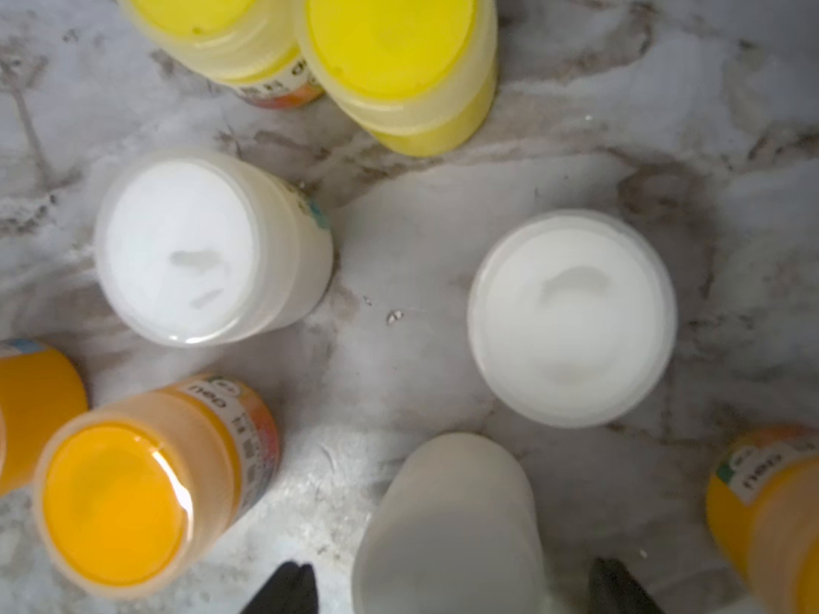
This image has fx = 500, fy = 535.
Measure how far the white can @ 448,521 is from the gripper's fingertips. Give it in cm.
1.7cm
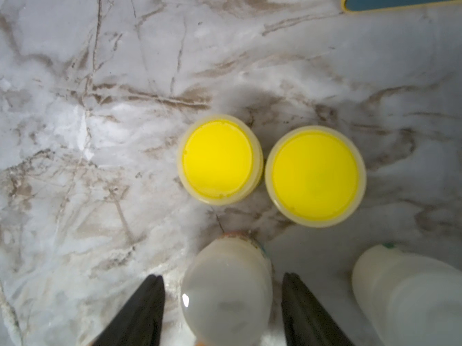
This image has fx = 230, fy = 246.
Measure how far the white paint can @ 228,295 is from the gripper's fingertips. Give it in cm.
1.2cm
